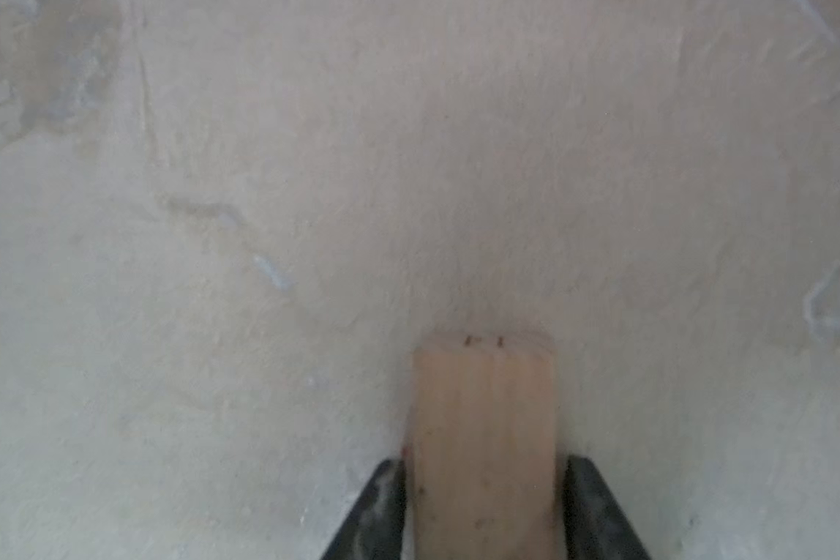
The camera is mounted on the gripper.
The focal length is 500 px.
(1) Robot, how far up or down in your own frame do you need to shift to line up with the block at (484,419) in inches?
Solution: Up 0.8 inches.
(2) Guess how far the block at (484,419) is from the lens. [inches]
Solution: 3.3 inches.
